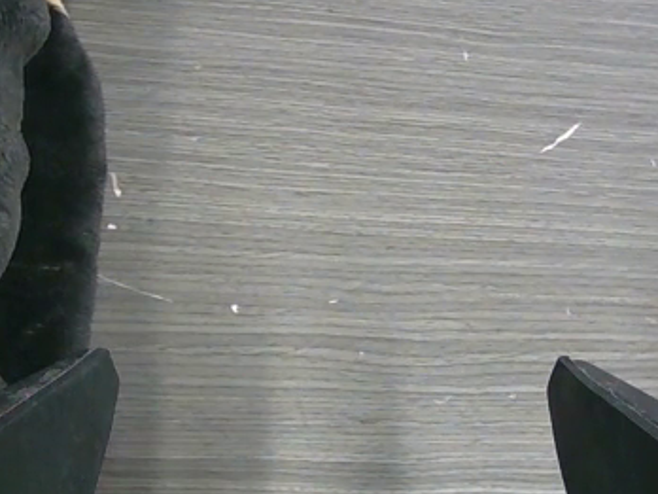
Q: Which is farther away in this picture, the surface at (x=161, y=199) or the surface at (x=133, y=483)?
A: The surface at (x=161, y=199), by depth.
Q: Let me know whether the surface at (x=653, y=286) is farther from the camera than 6 inches. Yes or no?
A: yes
Q: For this image, determine the depth of the surface at (x=178, y=254). In inches, please.
A: I'd say 10.9 inches.
Q: Tell which is farther away: the surface at (x=182, y=103) or the surface at (x=469, y=428).
A: The surface at (x=182, y=103) is the more distant one.
Q: Say the depth of the surface at (x=399, y=233). In inches, please.
A: Around 11.5 inches.
Q: how far apart the surface at (x=161, y=199) and the surface at (x=653, y=286)
In inches, please.
A: Around 7.8 inches.
